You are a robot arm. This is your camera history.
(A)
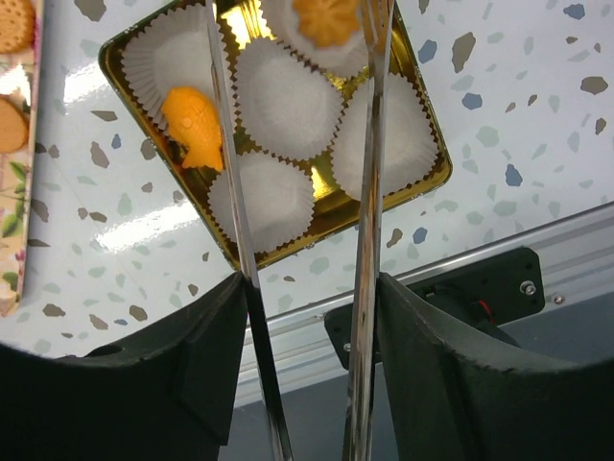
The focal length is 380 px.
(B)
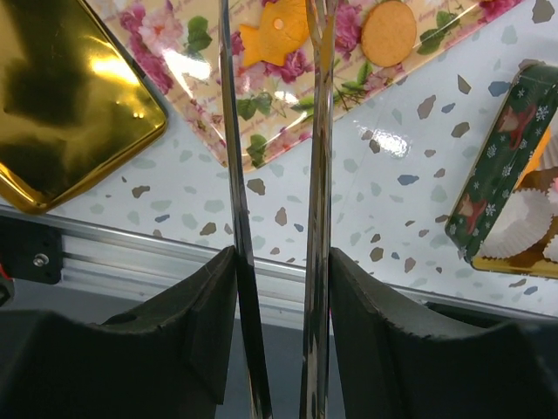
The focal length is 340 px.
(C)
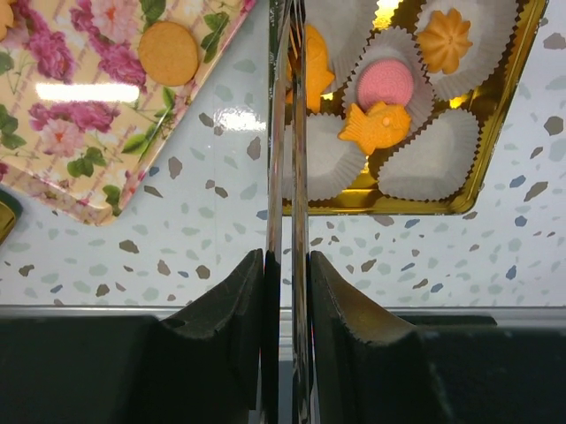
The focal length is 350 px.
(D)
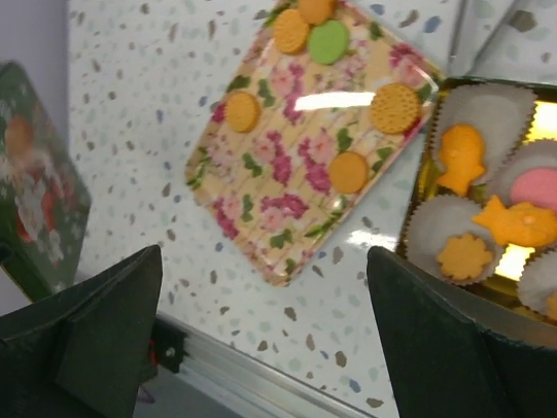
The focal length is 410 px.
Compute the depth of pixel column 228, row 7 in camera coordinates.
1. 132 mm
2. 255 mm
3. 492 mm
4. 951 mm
3.
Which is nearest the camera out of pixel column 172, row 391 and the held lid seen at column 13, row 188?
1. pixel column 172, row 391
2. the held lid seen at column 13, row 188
2.
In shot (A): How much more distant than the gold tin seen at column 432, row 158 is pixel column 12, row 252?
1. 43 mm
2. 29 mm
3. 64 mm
1.
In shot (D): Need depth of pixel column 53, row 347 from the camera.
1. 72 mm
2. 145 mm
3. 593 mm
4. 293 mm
1.
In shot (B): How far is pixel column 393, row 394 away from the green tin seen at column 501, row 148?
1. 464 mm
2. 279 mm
2.
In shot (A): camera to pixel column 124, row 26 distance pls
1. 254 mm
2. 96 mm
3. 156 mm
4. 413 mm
1.
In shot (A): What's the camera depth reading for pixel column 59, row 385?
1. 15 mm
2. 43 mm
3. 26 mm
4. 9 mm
2.
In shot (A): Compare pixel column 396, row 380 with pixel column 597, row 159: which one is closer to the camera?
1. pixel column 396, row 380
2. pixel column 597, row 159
1.
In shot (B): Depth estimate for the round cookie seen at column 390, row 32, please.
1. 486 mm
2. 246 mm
2.
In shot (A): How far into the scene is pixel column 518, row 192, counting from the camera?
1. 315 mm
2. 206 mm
1.
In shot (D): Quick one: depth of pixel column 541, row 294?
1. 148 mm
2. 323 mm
2.
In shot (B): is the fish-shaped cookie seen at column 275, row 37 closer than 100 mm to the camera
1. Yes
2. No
2.
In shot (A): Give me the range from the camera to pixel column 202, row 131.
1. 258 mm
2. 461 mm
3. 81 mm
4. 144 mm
1.
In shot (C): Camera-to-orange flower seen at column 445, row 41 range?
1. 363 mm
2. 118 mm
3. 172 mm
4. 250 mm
4.
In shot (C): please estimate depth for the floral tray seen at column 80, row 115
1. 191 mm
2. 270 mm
2.
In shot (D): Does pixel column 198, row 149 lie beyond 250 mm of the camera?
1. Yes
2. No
1.
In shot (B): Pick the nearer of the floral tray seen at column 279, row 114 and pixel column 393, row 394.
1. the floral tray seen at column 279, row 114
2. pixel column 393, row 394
2.
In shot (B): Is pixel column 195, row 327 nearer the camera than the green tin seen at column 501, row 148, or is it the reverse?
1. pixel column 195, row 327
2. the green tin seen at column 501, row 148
1.
